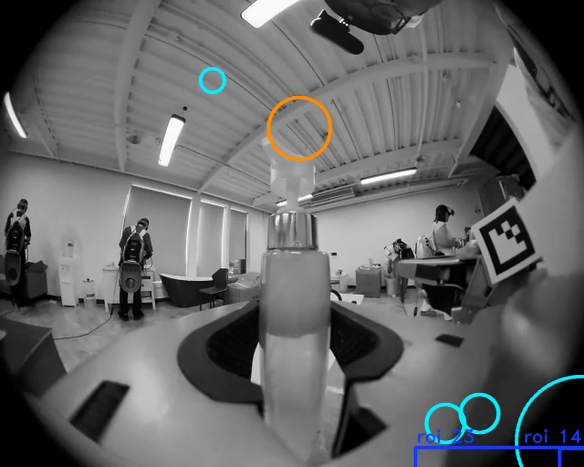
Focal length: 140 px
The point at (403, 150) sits 6.6 feet from the camera.
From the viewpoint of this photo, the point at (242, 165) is 8.8 feet away.
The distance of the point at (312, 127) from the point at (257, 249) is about 13.3 feet.
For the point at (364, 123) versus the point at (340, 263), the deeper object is the point at (340, 263).
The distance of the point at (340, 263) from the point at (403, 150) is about 11.3 feet.
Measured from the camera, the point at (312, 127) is 6.0 feet away.
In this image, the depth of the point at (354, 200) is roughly 12.1 feet.
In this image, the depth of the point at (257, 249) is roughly 15.8 feet.
